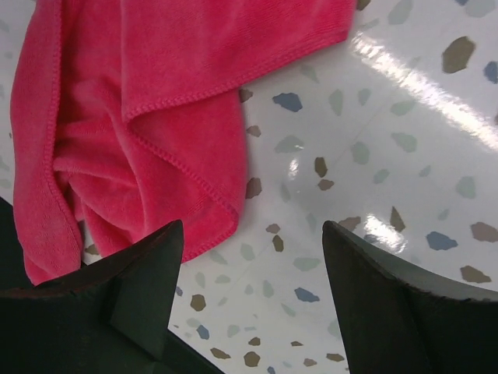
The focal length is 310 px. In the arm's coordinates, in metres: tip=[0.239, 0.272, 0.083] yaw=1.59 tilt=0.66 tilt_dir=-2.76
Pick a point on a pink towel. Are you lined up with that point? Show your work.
Pink towel: pixel (128, 128)
Where the gripper would land if lowered straight down: (281, 190)
Offset right in the image ≈ -0.100 m
Offset up in the image ≈ 0.044 m
Image right, in the arm's axes = (cos(yaw), sin(yaw)) = (cos(1.59), sin(1.59)) = (-0.019, 1.000)
Image up, in the arm's axes = (-sin(yaw), cos(yaw)) = (-1.000, -0.019)
Move = offset right × image right + offset up × image up = -0.100 × (-0.019, 1.000) + 0.044 × (-1.000, -0.019) = (-0.042, -0.101) m
Goal = tip + move = (0.239, 0.272) + (-0.042, -0.101) = (0.197, 0.171) m
Length of the move = √((-0.042)² + (-0.101)²) = 0.109 m
Lined up (within 0.02 m)? 0.109 ≥ 0.02, so no
